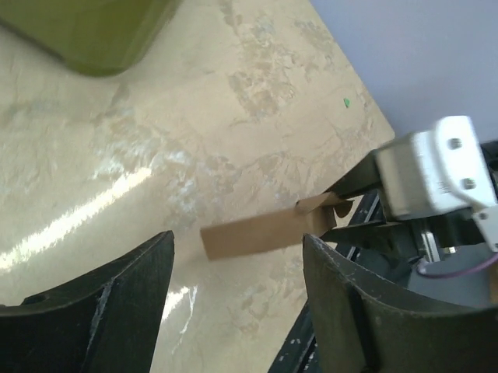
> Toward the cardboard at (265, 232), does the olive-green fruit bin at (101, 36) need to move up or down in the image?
down
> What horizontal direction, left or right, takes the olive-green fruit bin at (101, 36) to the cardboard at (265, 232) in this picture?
right
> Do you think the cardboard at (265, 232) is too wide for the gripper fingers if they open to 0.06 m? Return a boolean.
false
